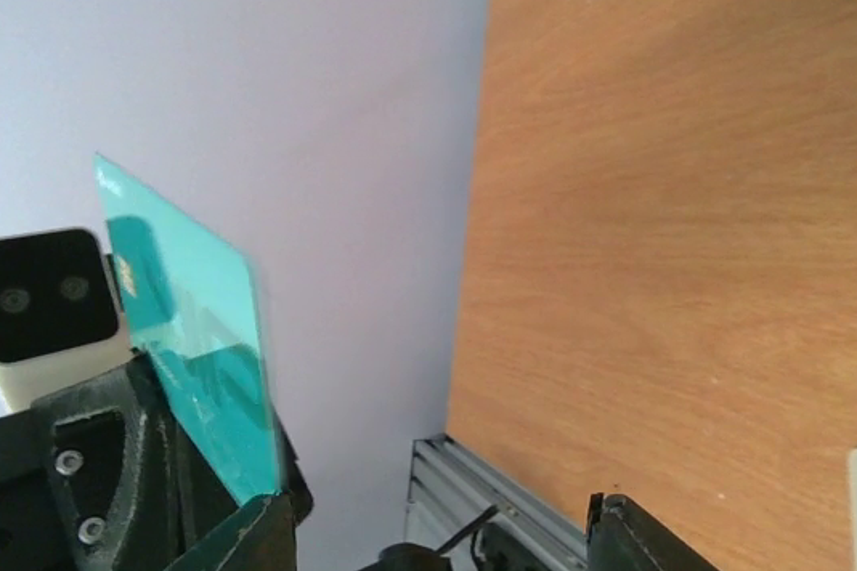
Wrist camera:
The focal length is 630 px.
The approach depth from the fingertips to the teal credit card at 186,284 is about 0.03 meters.
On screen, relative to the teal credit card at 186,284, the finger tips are lower.
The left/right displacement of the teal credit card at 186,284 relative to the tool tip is 0.04 meters left.
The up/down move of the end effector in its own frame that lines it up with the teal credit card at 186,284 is 0.03 meters up.
